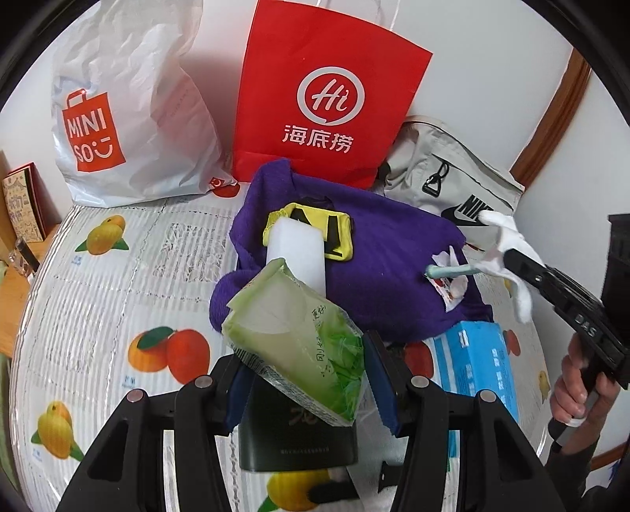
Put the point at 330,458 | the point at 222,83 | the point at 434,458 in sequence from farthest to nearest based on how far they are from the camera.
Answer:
the point at 222,83 → the point at 330,458 → the point at 434,458

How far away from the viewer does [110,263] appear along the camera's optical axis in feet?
0.68

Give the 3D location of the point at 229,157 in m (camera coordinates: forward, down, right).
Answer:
(0.322, -0.177, -0.123)

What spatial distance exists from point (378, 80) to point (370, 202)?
0.18m

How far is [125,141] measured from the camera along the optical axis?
0.530 feet

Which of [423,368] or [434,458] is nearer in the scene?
[434,458]

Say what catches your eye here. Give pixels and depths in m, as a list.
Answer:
- white foam block [297, 252]: 0.220 m
- pale green strip [453, 271]: 0.240 m
- dark green box [295, 445]: 0.122 m
- blue tissue box [480, 362]: 0.199 m
- yellow-and-black cloth [335, 229]: 0.293 m
- green tissue pack [295, 347]: 0.091 m

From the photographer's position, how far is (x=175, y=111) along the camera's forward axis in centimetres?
18.2

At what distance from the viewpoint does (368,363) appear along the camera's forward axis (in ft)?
0.34

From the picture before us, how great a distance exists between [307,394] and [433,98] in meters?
0.52

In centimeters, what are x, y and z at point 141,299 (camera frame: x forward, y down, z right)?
(20.1, 2.6, -17.2)

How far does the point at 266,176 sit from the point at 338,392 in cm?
28.5

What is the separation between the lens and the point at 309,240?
0.763 ft

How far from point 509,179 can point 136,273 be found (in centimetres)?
63.8

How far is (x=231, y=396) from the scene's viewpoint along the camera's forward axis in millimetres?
74

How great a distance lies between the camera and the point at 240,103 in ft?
0.78

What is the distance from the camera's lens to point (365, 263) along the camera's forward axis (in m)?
0.30

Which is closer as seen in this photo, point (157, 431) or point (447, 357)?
point (157, 431)
